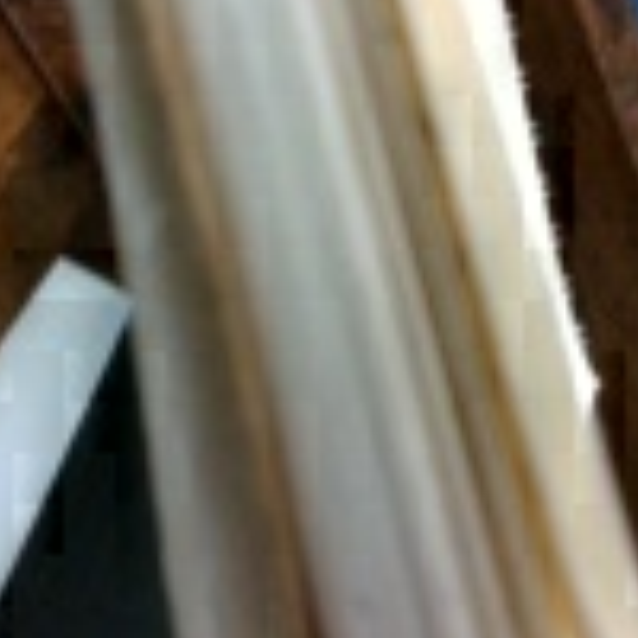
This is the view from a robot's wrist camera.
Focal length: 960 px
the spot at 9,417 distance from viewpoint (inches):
17.8
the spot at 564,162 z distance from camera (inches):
9.2
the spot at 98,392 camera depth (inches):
22.3
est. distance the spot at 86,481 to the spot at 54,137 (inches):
12.3
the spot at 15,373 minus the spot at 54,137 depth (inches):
5.1
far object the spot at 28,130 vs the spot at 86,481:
spot at 86,481
